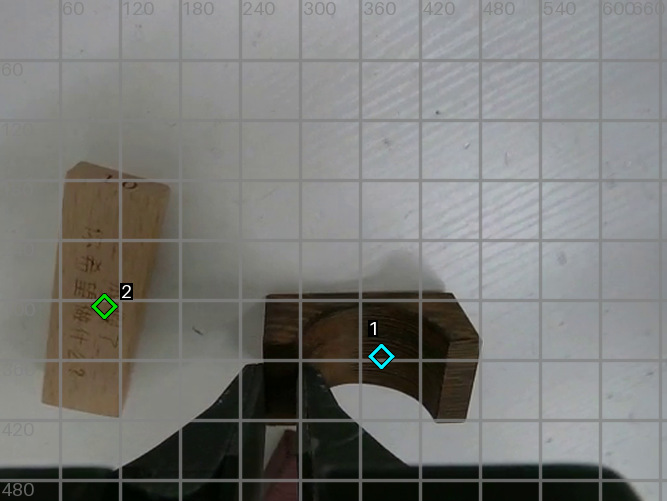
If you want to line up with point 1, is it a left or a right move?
right
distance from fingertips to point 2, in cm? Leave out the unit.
5.3
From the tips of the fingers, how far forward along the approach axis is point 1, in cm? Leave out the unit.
1.0
